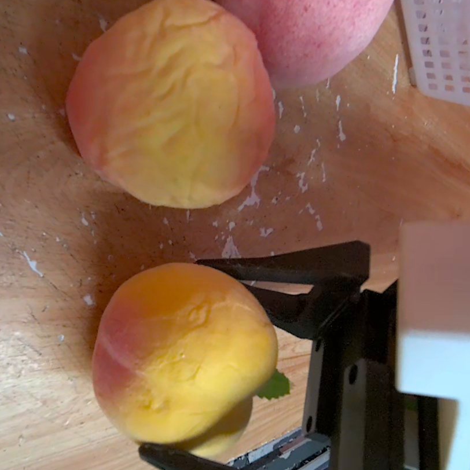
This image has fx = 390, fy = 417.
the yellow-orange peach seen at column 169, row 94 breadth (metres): 0.070
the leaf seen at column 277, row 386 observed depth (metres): 0.172
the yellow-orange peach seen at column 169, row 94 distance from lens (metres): 0.118
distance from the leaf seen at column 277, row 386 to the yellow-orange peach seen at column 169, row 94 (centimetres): 11.9
